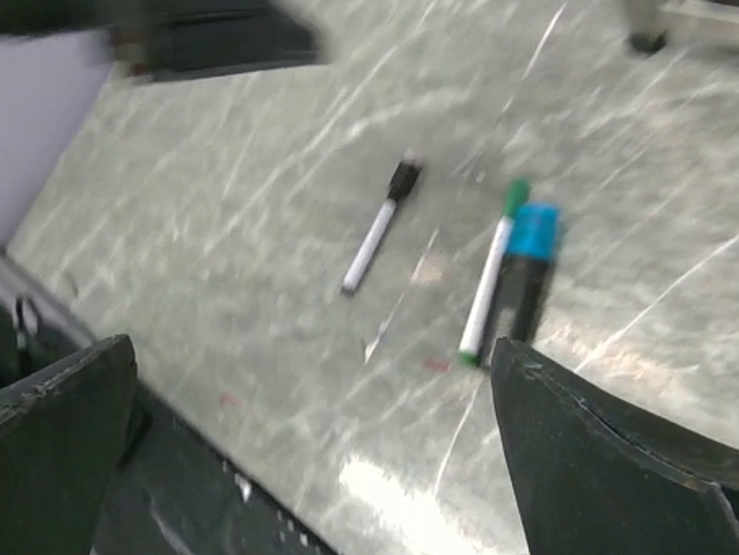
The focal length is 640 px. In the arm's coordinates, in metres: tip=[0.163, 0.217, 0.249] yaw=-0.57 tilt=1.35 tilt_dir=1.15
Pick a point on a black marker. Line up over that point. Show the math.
Black marker: pixel (527, 261)
Spot straight below the gripper: (581, 475)
Offset right in the image: about -0.009 m
Offset up in the image: about 0.119 m
Image right, in the arm's axes = (cos(yaw), sin(yaw)) = (cos(-0.57), sin(-0.57)) = (0.842, -0.540)
Image up, in the arm's axes = (-sin(yaw), cos(yaw)) = (0.540, 0.842)
Move = offset right * image right + offset up * image up = -0.009 * (0.842, -0.540) + 0.119 * (0.540, 0.842) = (0.057, 0.105) m
New position = tip + move = (0.163, 0.217) + (0.057, 0.105) = (0.220, 0.322) m
Length of the move = sqrt(0.057^2 + 0.105^2) = 0.119 m
Lined up before the move (within 0.02 m)? 0.119 >= 0.02, so no
